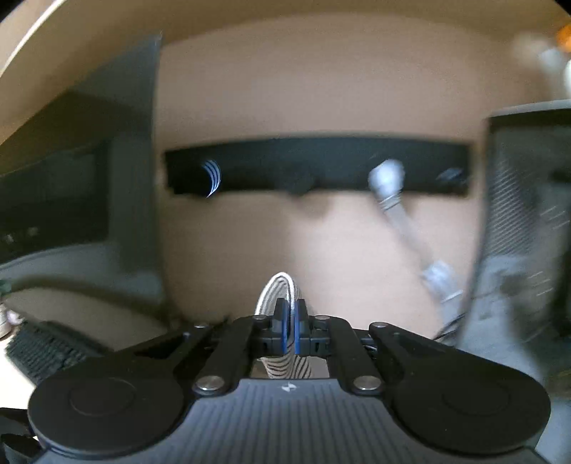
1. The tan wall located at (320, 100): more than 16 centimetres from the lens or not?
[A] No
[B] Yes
B
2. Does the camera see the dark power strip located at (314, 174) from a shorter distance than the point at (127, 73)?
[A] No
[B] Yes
A
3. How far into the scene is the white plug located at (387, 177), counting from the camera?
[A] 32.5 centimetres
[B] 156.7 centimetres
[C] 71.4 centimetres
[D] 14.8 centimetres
A
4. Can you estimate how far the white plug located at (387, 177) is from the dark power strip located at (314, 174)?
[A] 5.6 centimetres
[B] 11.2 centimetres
B
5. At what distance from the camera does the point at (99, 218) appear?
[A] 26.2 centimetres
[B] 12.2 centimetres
A
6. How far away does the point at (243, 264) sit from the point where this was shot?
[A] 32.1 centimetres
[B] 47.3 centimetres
B
